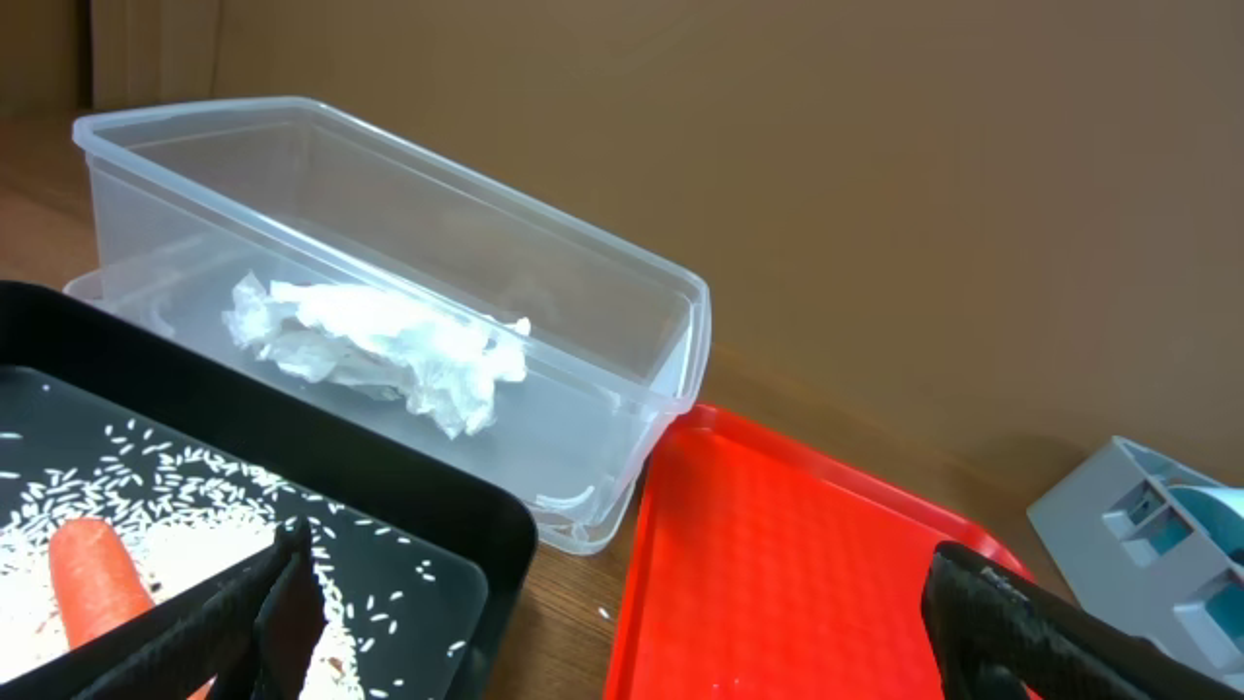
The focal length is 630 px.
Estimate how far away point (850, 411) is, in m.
0.624
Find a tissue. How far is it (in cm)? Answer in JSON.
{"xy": [356, 337], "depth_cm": 32.7}
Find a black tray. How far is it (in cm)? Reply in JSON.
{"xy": [92, 372], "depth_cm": 28.9}
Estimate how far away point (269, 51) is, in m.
0.612
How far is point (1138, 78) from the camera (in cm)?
47.1
